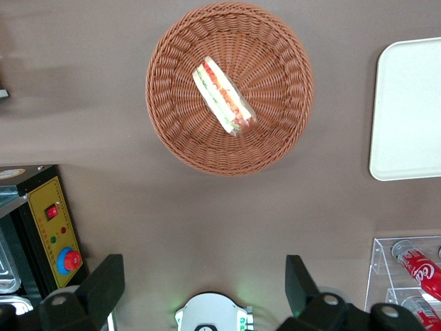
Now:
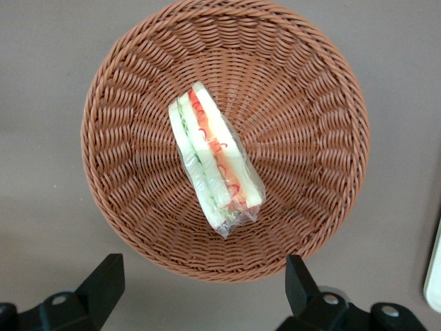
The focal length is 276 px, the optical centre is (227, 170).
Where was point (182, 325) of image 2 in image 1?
[219, 213]
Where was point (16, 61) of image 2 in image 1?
[96, 61]
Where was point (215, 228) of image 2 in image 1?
[229, 132]
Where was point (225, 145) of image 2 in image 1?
[228, 90]
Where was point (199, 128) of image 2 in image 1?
[213, 83]
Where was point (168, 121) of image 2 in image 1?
[193, 83]
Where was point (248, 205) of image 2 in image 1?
[244, 118]
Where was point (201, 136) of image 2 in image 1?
[214, 87]
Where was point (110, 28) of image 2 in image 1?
[148, 30]
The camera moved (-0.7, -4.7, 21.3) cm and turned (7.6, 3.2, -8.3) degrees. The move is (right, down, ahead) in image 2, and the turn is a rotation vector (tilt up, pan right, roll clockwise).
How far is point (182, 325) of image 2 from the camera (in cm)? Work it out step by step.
Same point in image 1: (219, 213)
Lens distortion: small
Without the rotation = (219, 213) rotated by (-7.6, -3.2, 8.3) degrees = (194, 249)
Disparity in y = 249 - 325 = -76 px
Pixels from centre = 249 - 170 = 79 px
Depth = (focal length × move down - pixels from centre × move ahead) / disparity = (276 × (-4.7) - 79 × 21.3) / (-76) = (-1297.2 - 1682.7) / (-76) = -2979.9 / (-76) = 39.2 cm
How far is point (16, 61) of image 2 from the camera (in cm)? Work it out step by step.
Same point in image 1: (96, 61)
Lens distortion: small
Without the rotation = (96, 61) rotated by (-7.6, -3.2, 8.3) degrees = (98, 81)
Disparity in x = 98 - 16 = 82 px
Pixels from centre = 98 - 227 = -129 px
Depth = (focal length × move right - pixels from centre × move ahead) / disparity = (276 × (-0.7) - (-129) × 21.3) / 82 = (-193.2 - (-2747.7)) / 82 = 2554.5 / 82 = 31.2 cm
